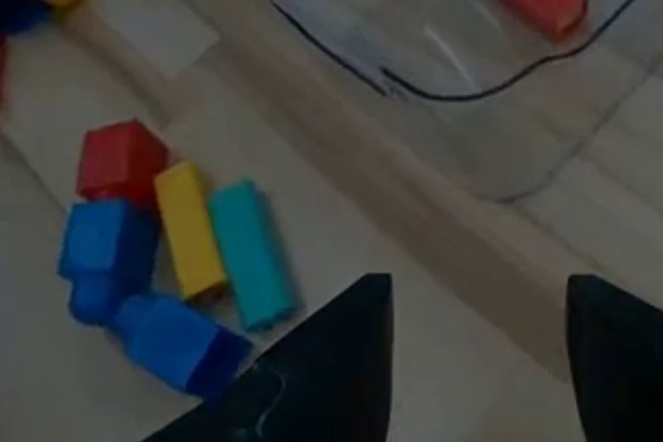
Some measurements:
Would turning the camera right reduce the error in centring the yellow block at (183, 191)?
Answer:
no
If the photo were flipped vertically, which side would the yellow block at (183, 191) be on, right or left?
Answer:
left
